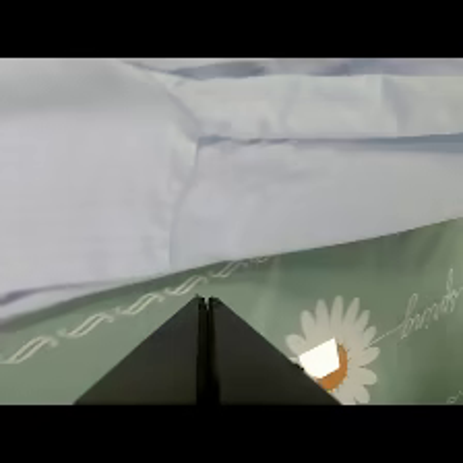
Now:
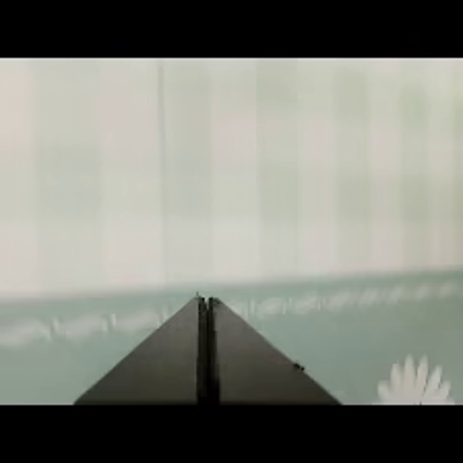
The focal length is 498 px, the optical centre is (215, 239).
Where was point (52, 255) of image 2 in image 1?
out of view
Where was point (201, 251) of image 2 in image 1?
[52, 268]
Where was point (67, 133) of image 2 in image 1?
out of view
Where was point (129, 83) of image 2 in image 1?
out of view
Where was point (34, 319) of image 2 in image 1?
out of view
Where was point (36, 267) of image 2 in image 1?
out of view
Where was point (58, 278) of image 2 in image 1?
out of view
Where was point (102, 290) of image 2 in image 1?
out of view
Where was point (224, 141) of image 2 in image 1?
[53, 128]
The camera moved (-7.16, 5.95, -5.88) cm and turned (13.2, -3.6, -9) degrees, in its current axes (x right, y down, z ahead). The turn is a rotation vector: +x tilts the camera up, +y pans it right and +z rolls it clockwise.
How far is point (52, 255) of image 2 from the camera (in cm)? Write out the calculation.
Match in image 1: out of view, so can't triangulate
Depth by eye ≈ 28.5 cm
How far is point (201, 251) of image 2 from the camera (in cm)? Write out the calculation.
Match in image 1: (52, 268)
Lens distortion: small
Corrected for the turn = (52, 268) rotated by (-13.2, 3.6, 9) degrees = (69, 360)
Parallax in x = 69 - 201 = -132 px
Pixels from centre = 69 - 215 = -146 px
Depth = (focal length × move right - pixels from centre × move ahead) / parallax = (498 × (-7.16) - (-146) × (-5.88)) / (-132) = (-3565.68 - 858.48) / (-132) = -4424.16 / (-132) = 33.5 cm
